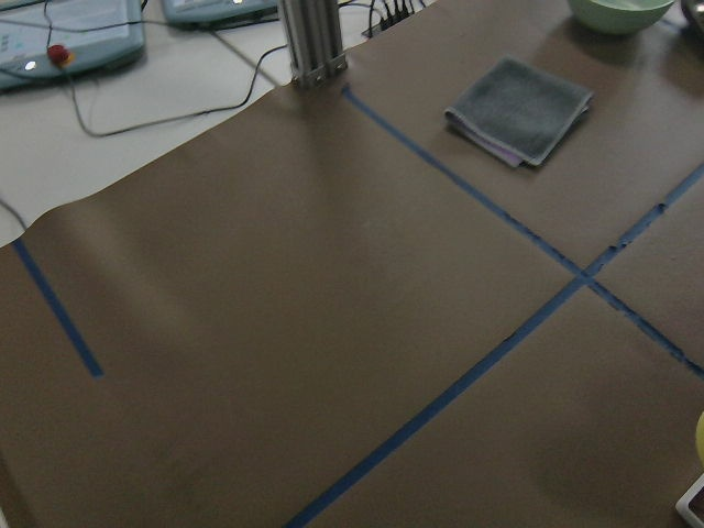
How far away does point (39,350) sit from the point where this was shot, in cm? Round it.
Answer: 47 cm
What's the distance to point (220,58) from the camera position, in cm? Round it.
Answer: 77 cm
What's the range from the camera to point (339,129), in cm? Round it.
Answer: 59 cm
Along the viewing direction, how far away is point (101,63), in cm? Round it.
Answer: 75 cm
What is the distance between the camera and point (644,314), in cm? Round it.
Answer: 45 cm
